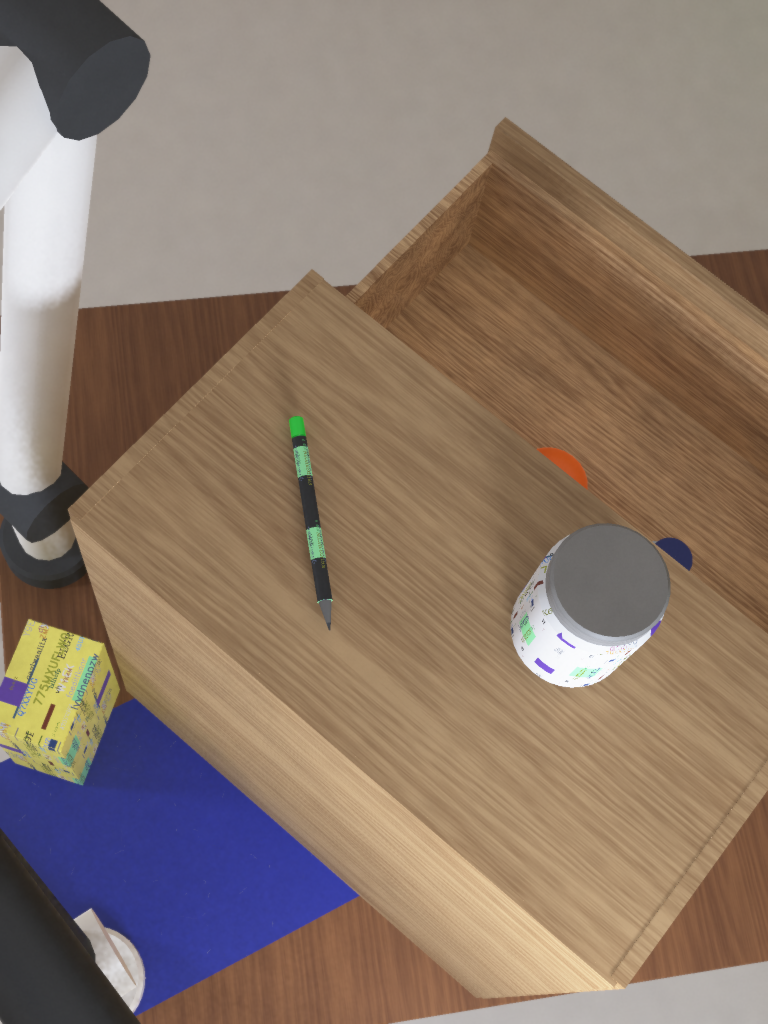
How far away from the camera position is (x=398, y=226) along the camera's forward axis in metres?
2.526

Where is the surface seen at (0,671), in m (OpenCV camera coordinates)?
(-0.600, 0.250, 2.180)

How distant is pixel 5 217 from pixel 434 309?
14.27 inches

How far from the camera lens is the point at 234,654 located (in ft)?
2.776

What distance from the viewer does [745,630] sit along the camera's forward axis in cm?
88.5

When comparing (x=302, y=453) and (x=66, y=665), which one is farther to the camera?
(x=66, y=665)

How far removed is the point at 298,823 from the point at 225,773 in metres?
0.114

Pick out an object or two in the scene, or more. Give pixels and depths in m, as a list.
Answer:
- box [56,701]: 1.135 m
- pen [311,517]: 0.871 m

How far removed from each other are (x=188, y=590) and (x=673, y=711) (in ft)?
1.013

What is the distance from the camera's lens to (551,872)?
821 millimetres

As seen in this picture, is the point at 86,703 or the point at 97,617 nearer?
the point at 86,703

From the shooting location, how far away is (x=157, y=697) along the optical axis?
3.960ft

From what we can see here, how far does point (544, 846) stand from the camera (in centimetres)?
82.6

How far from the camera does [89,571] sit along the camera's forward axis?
96.1 centimetres

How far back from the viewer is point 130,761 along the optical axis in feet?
4.259

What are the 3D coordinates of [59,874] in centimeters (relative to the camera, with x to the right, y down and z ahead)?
(-29.3, 32.7, 125.8)

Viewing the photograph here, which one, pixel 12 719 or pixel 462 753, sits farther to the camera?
pixel 12 719

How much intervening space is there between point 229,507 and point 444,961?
1.786 ft
